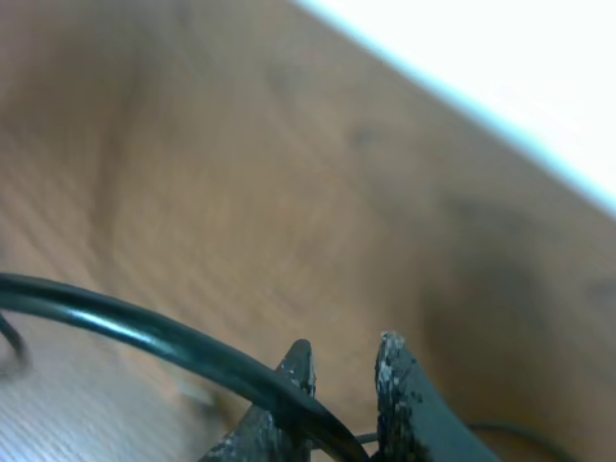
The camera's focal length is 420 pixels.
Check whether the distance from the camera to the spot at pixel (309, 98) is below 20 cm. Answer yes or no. no
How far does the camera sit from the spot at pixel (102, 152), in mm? 302
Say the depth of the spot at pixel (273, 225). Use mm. 298
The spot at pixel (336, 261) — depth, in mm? 294
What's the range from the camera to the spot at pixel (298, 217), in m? 0.302
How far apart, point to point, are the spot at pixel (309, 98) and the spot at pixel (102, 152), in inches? 6.4
